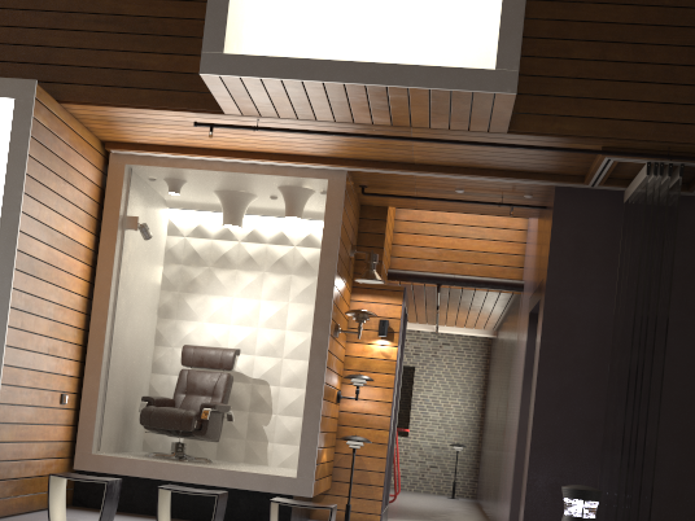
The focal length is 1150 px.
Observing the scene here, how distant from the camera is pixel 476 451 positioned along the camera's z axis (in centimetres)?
1849

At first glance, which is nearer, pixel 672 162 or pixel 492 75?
pixel 492 75

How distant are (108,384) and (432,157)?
331 cm

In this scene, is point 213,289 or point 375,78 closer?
point 375,78

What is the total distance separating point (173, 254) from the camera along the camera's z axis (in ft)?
36.9

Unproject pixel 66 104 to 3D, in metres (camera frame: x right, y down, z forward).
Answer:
(-2.07, -1.15, 8.49)

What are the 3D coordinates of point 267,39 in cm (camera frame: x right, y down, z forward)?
(-62, -170, 903)

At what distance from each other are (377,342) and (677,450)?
306 cm

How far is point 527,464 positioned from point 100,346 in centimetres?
364

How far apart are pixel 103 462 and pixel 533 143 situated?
4.26 m

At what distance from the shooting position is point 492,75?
23.9 feet

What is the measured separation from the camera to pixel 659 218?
8.47 metres

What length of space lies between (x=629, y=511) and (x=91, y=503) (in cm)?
437

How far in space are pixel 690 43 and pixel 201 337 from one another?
17.2 feet

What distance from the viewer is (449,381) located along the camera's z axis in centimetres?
1868

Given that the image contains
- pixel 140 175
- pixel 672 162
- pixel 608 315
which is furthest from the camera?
pixel 140 175

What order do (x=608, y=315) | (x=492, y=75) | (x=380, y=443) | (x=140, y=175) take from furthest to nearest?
(x=380, y=443) > (x=140, y=175) > (x=608, y=315) > (x=492, y=75)

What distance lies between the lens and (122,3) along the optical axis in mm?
8544

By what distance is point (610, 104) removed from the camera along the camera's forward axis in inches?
321

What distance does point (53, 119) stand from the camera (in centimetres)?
839

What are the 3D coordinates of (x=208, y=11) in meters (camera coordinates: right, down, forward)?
(-0.90, -1.60, 7.50)

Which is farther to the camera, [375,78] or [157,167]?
[157,167]

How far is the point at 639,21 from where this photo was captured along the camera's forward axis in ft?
27.0
